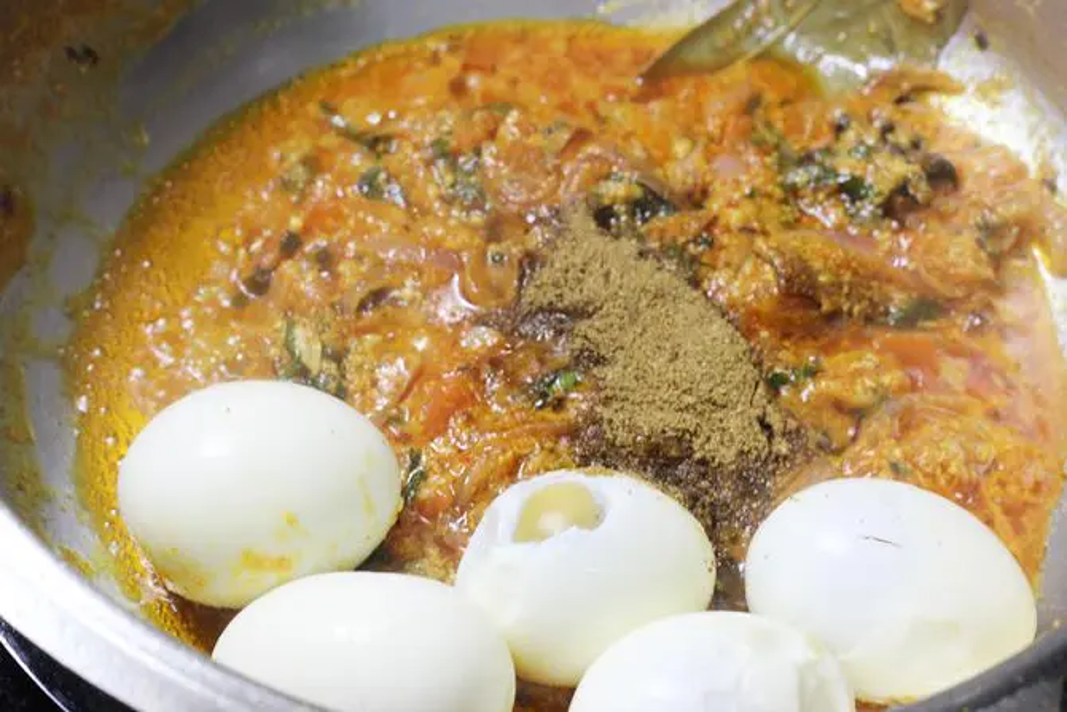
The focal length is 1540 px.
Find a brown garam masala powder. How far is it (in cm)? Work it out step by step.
Position in the image: (663, 378)
Endpoints: (558, 238), (765, 515)
Size in the image = √((765 - 558)² + (515 - 238)²) = 346 px
Real size ≈ 7.4 cm
Depth = focal length · real size / size in the image = 1540 · 7.4 / 346 = 32.9 cm
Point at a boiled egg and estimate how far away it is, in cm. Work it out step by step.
Position in the image: (892, 585)
Endpoints: (755, 534), (1032, 639)
Size in the image = √((1032 - 755)² + (639 - 534)²) = 296 px
Real size ≈ 5.4 cm
Depth = focal length · real size / size in the image = 1540 · 5.4 / 296 = 28.1 cm
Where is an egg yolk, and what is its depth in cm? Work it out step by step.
Position in the image: (556, 512)
Endpoints: (515, 528), (594, 499)
Size in the image = √((594 - 515)² + (528 - 499)²) = 84 px
Real size ≈ 1.6 cm
Depth = focal length · real size / size in the image = 1540 · 1.6 / 84 = 29.3 cm
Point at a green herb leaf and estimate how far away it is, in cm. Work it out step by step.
Position in the image: (357, 134)
Endpoints: (319, 109), (392, 150)
Size in the image = √((392 - 319)² + (150 - 109)²) = 84 px
Real size ≈ 2.1 cm
Depth = focal length · real size / size in the image = 1540 · 2.1 / 84 = 38.5 cm
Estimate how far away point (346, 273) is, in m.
0.354
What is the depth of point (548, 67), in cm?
40.5
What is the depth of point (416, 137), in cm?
38.3
